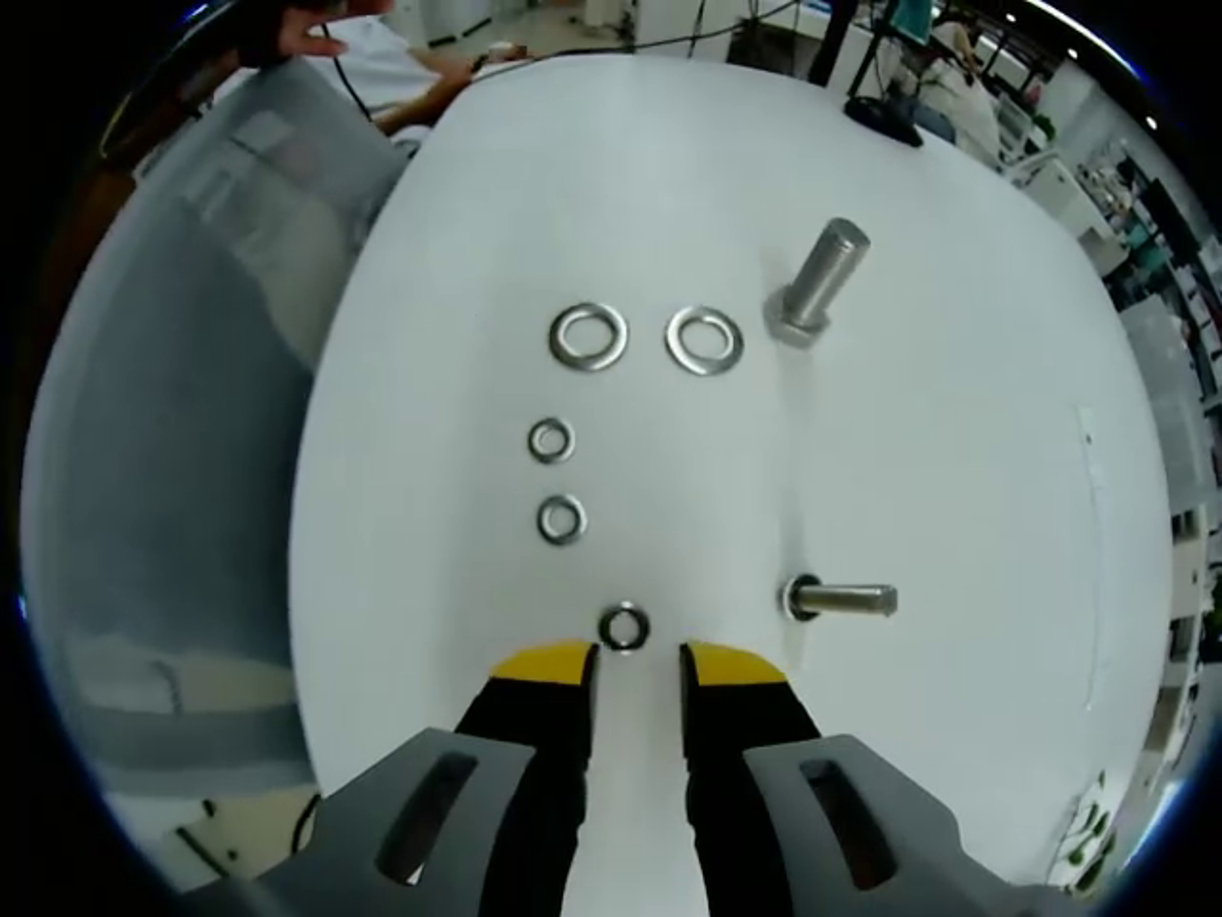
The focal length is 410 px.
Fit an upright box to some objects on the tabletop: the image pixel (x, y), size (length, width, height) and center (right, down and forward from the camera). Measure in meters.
silver metal bolt: [804, 598], [0.017, 0.014, 0.061], [0.074, 0.047, 0.113] m
silver metal bolt: [797, 314], [0.029, 0.021, 0.066], [0.084, -0.075, 0.145] m

